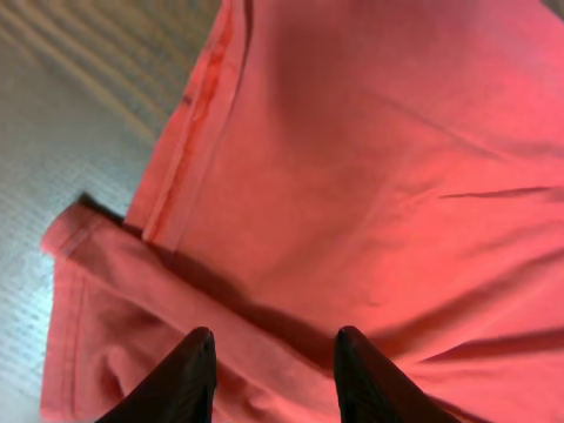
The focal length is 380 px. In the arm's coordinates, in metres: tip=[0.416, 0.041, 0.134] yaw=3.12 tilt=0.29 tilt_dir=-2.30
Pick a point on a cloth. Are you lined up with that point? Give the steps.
Cloth: pixel (394, 189)
Going straight down, the gripper lands at: (228, 211)
Gap right in the image ≈ 0.108 m
Gap up in the image ≈ 0.012 m
Image right, in the arm's axes = (cos(yaw), sin(yaw)) = (cos(3.12), sin(3.12)) = (-1.000, 0.022)
Image up, in the arm's axes = (-sin(yaw), cos(yaw)) = (-0.022, -1.000)
Move = gap right * image right + gap up * image up = 0.108 * (-1.000, 0.022) + 0.012 * (-0.022, -1.000) = (-0.108, -0.010) m
Goal = tip + move = (0.416, 0.041) + (-0.108, -0.010) = (0.308, 0.031) m
Distance to move = sqrt((-0.108)^2 + (-0.010)^2) = 0.108 m
Lined up (within 0.02 m)? 0.108 >= 0.02, so no
